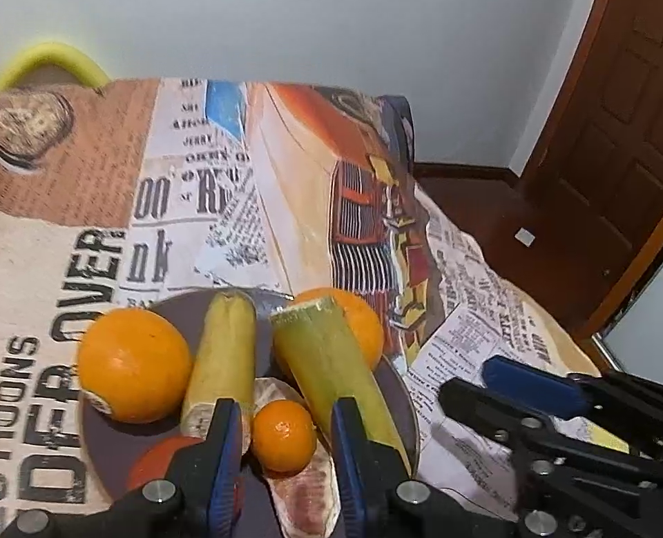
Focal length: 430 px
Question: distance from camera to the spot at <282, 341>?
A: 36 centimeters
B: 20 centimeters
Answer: B: 20 centimeters

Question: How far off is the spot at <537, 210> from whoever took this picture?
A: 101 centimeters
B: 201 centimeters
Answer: B: 201 centimeters

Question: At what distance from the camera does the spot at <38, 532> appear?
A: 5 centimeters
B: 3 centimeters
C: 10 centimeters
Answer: A: 5 centimeters

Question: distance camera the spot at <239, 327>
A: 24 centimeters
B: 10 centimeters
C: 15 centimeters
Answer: A: 24 centimeters

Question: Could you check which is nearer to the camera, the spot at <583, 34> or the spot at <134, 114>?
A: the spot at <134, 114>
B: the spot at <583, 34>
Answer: A: the spot at <134, 114>

